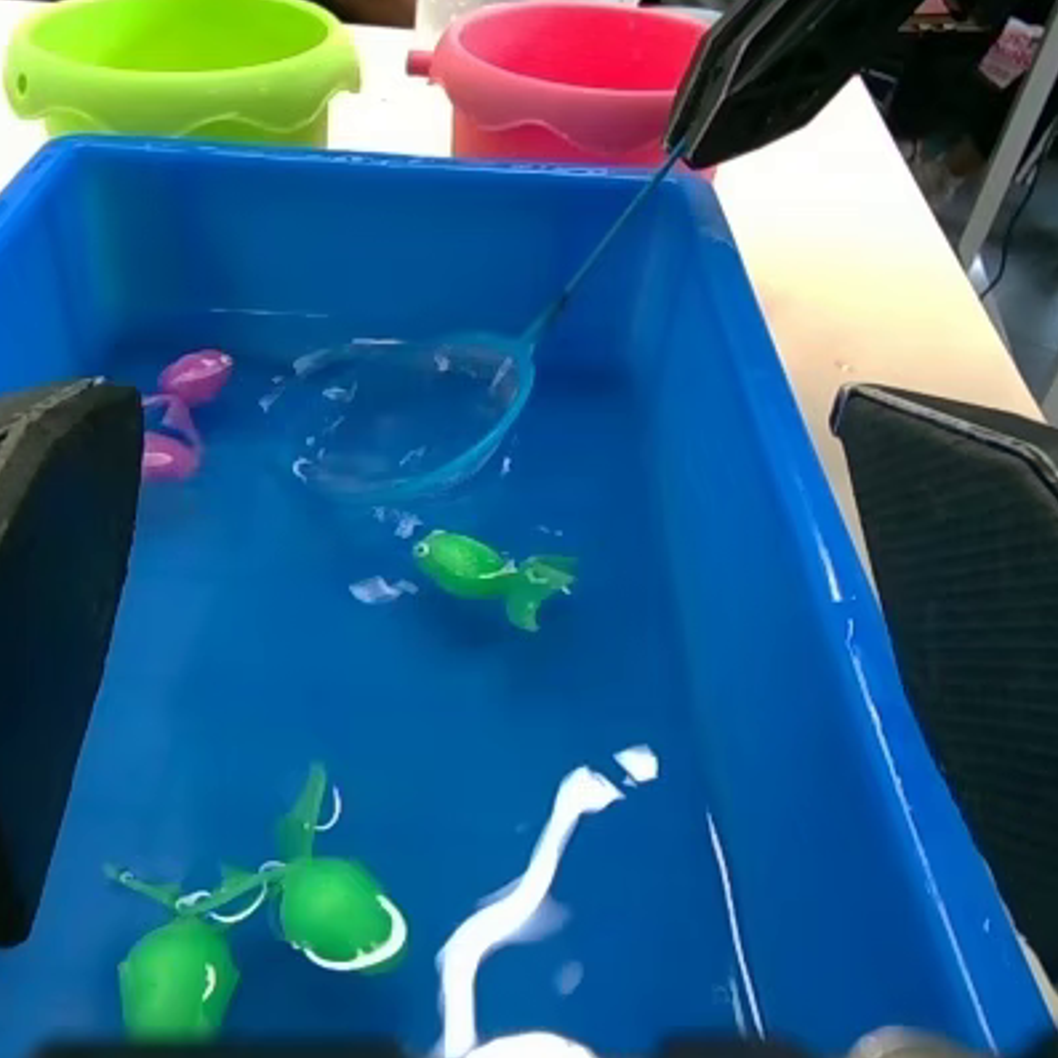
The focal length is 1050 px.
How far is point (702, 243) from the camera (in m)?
0.255
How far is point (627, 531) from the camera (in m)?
0.275
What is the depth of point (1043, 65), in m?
1.632
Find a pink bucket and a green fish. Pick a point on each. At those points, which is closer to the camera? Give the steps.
Pink bucket: pixel (521, 105), depth ≈ 32.2 cm
Green fish: pixel (467, 566), depth ≈ 25.2 cm
Depths: 25.2 < 32.2
Closer to the camera: green fish
